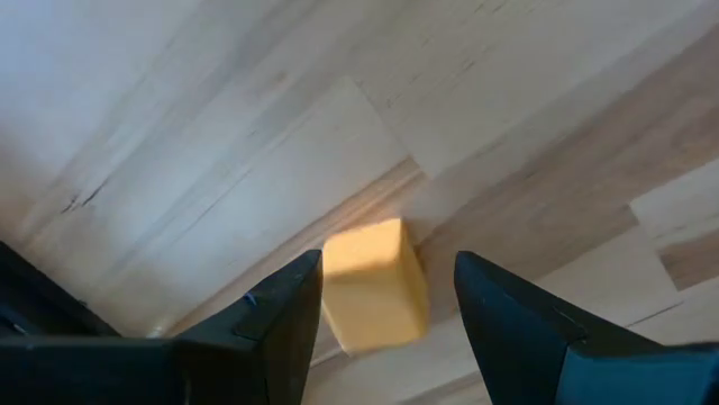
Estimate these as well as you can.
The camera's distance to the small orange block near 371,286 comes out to 4.4 inches.
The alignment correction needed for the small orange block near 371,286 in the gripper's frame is 0.3 inches left and 0.3 inches down.
